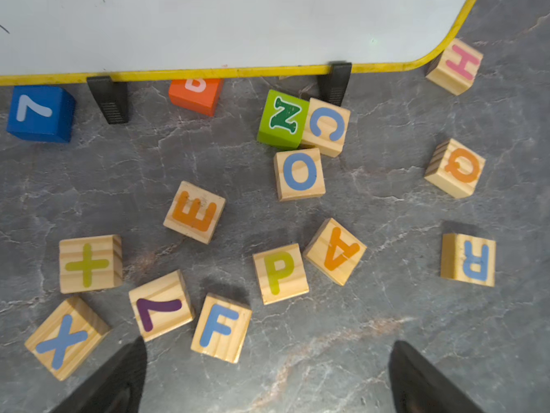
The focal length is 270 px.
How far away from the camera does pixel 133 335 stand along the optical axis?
168 mm

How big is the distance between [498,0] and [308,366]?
0.325 meters

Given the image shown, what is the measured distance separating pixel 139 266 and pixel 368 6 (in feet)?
0.665

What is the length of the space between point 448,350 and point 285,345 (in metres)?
0.116

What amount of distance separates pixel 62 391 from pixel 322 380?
160 mm

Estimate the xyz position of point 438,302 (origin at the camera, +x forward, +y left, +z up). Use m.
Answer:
(0.205, -0.116, -0.064)

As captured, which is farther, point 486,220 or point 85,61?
point 486,220

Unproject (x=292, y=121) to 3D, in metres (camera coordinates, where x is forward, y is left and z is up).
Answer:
(0.183, -0.011, 0.053)

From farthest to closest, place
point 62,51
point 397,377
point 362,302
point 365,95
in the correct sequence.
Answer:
1. point 365,95
2. point 362,302
3. point 62,51
4. point 397,377

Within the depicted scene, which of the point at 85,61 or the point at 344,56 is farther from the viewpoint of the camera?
the point at 344,56

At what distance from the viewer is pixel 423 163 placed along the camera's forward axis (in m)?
0.217

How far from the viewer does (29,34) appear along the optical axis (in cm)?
14.1

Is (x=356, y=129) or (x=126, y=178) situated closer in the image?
(x=126, y=178)

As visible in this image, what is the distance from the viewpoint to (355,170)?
20.7 cm

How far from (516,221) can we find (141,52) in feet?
0.953

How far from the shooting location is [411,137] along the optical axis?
0.218 m

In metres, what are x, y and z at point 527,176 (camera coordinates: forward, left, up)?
(0.231, -0.200, 0.022)

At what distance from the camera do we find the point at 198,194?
172 millimetres

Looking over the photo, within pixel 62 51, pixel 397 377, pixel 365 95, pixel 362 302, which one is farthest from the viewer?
pixel 365 95

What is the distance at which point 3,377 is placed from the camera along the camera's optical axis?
6.05 inches

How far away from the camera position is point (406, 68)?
19.9 cm

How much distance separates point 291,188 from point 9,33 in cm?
17.8

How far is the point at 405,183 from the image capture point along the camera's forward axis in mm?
213
